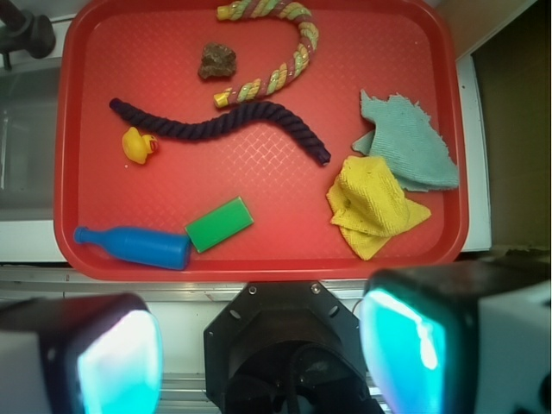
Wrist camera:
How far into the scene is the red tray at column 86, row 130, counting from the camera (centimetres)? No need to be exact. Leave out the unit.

28

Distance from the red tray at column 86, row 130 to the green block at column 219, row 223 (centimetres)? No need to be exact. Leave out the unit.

17

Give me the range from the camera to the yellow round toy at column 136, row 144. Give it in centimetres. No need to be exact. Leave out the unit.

26

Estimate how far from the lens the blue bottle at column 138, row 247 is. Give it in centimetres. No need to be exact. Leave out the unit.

25

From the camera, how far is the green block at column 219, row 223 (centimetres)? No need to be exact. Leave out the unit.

27

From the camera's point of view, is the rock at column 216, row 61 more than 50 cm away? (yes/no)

no

